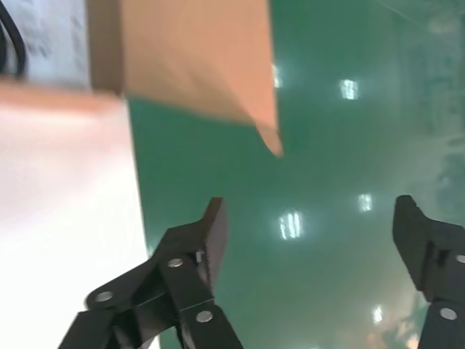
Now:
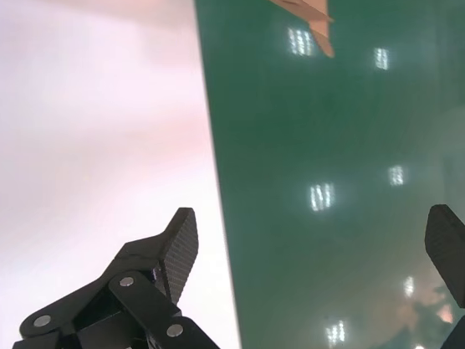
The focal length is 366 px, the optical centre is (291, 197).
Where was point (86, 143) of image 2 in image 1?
out of view
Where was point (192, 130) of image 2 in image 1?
[124, 247]
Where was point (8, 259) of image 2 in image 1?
out of view
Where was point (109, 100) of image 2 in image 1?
[26, 234]
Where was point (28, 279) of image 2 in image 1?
out of view
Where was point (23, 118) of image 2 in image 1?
out of view
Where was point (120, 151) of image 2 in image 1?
[38, 287]
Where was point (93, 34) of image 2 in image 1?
[8, 167]
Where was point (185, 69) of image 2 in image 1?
[116, 185]
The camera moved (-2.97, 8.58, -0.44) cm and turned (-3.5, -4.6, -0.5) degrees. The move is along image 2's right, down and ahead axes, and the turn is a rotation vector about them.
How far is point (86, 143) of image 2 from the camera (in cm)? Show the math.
In image 1: out of view, so can't triangulate
Estimated depth ~ 27.6 cm
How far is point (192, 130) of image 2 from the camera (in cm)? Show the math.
In image 1: (124, 247)
Lens distortion: small
Corrected for the turn = (124, 247) rotated by (3.5, 4.6, 0.5) degrees = (159, 222)
Parallax in y = 222 - 130 = 92 px
Pixels from centre = 222 - 197 = 25 px
Depth = (focal length * move down - pixels from centre * move ahead) / parallax = (366 * 8.58 - 25 * (-0.44)) / 92 = (3140.28 - (-11)) / 92 = 3151.28 / 92 = 34.3 cm
